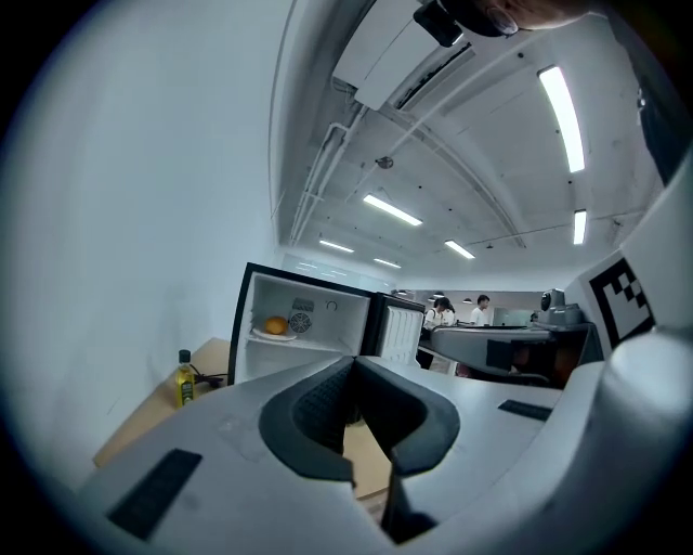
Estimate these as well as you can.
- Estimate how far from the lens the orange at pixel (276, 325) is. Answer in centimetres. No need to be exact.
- 51 cm
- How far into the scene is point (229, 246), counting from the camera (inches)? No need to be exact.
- 33 in
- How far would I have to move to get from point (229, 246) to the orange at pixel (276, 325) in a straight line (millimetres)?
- 684 mm
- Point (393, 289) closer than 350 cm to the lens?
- no
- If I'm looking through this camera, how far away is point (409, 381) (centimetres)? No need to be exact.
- 6 cm
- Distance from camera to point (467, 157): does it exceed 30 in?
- yes
